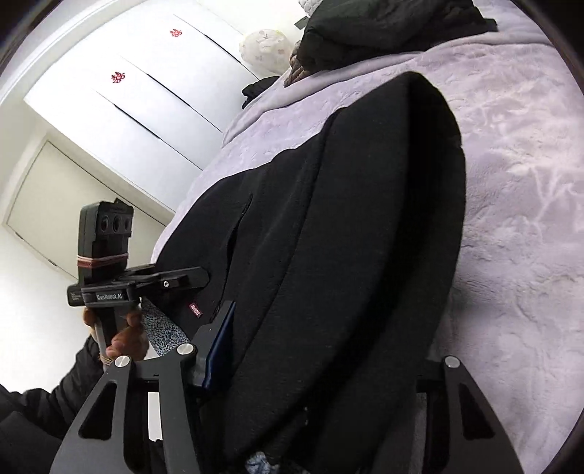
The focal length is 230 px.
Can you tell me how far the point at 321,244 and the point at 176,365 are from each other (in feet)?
0.21

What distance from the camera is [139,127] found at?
117.0 cm

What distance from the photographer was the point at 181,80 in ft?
4.20

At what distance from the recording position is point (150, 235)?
1.81 metres

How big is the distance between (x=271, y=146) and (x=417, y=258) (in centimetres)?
33.9

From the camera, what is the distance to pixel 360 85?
0.869 ft

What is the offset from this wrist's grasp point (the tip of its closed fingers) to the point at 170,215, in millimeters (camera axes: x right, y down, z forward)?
(-884, -290, 1405)

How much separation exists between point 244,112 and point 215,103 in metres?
1.06

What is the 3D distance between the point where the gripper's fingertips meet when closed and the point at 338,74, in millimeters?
473

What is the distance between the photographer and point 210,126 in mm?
1525

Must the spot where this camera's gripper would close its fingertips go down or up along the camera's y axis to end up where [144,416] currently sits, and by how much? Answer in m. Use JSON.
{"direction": "down", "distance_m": 0.024}

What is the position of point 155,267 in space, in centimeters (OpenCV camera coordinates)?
(-15.8, 2.3, 23.9)

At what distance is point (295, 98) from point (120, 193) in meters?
1.82

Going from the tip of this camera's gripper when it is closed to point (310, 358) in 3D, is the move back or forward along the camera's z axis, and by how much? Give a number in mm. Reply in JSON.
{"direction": "back", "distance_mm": 68}

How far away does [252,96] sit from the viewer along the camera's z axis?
4.960ft

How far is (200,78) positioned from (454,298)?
210.1cm

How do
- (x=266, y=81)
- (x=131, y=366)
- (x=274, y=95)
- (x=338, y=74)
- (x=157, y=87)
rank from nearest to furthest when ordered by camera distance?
(x=131, y=366) → (x=338, y=74) → (x=274, y=95) → (x=157, y=87) → (x=266, y=81)

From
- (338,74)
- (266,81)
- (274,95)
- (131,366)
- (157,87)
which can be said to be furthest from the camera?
(266,81)

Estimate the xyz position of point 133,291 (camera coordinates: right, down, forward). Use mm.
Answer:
(-126, 35, 151)

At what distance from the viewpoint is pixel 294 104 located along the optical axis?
46.3cm

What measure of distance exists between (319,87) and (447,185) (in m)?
0.47

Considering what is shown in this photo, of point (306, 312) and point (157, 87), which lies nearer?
point (306, 312)

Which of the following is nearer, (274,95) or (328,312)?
(328,312)

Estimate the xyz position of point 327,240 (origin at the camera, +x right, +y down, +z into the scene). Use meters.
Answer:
(0.013, -0.003, 0.069)

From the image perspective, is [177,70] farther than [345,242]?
Yes

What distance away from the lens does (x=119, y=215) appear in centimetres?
20.8

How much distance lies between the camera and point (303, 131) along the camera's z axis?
33.2cm
